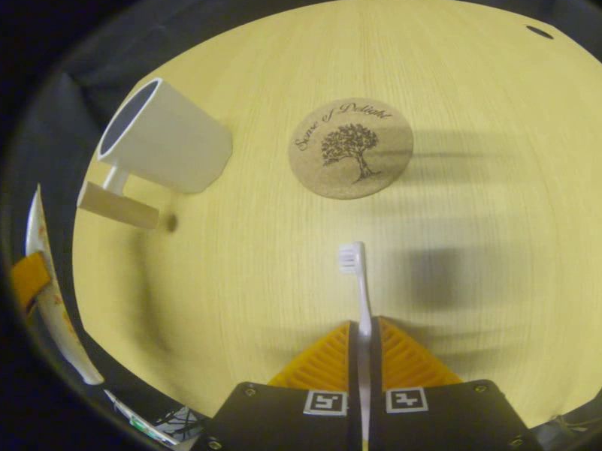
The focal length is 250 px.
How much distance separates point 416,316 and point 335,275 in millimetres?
61

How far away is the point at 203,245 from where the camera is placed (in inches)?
8.00

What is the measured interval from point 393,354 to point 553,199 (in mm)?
166

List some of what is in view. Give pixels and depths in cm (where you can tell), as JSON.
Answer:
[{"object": "cup", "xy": [164, 140]}, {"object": "cork coaster", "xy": [350, 148], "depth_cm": 16.4}, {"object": "pale wood table", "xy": [520, 200], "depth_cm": 11.1}]

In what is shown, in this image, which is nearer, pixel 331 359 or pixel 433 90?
pixel 331 359

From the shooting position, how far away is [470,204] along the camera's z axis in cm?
12.7

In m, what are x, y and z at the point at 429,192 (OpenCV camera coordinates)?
(0.083, -0.025, 0.139)

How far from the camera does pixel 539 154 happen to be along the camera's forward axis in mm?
107

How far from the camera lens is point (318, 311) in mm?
152

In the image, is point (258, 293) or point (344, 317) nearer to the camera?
point (344, 317)

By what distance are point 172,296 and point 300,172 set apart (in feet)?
0.608

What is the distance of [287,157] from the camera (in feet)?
0.615

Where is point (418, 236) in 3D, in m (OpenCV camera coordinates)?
(0.073, 0.007, 0.137)

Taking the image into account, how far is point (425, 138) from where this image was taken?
148 mm

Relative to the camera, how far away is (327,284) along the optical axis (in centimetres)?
15.3

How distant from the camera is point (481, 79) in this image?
13.7 centimetres

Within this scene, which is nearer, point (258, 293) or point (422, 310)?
point (422, 310)

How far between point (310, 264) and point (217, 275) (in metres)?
0.085
